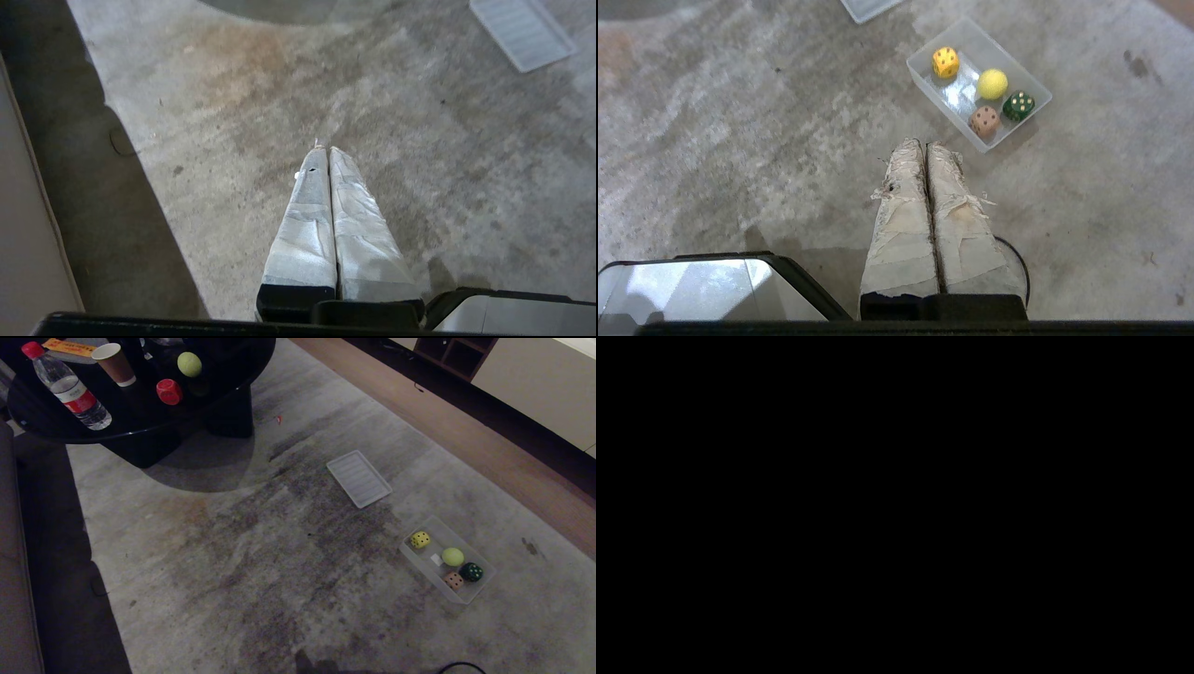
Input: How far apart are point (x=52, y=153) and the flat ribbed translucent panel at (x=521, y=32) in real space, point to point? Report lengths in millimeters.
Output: 1283 mm.
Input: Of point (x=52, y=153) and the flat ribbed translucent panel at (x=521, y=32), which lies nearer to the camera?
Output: Point (x=52, y=153).
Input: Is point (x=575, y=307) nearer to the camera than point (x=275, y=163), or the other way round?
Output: Point (x=575, y=307).
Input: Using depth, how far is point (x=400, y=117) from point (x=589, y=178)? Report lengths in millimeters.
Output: 469 mm.
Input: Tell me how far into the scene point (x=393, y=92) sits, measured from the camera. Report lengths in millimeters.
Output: 779 mm.
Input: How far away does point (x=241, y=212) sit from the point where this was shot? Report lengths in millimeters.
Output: 678 mm.
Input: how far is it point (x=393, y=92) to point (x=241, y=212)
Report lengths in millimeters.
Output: 492 mm.
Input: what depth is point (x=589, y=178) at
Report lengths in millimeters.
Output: 713 mm.
